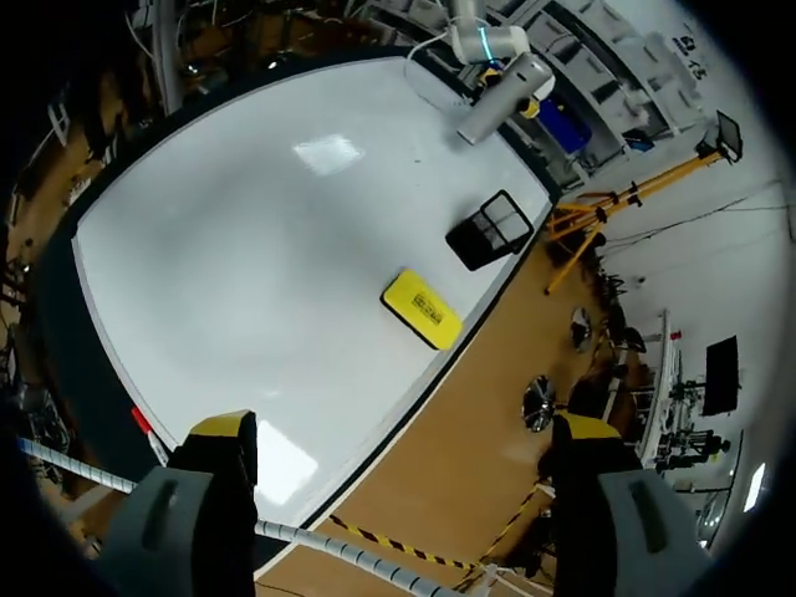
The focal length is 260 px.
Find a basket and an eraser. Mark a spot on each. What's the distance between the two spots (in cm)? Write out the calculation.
Basket: pixel (491, 228), depth ≈ 32.0 cm
Eraser: pixel (421, 311), depth ≈ 32.7 cm
Gap across the image ≈ 14.3 cm
Depth gap = 32.7 − 32.0 = 0.7 cm
Total distance = √(gap across the image² + depth gap²) = √(14.3² + 0.7²) = 14.3 cm
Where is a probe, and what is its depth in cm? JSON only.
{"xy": [496, 115], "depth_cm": 29.3}
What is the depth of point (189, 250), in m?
0.24
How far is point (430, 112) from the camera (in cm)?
45.8
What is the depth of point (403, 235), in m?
0.37
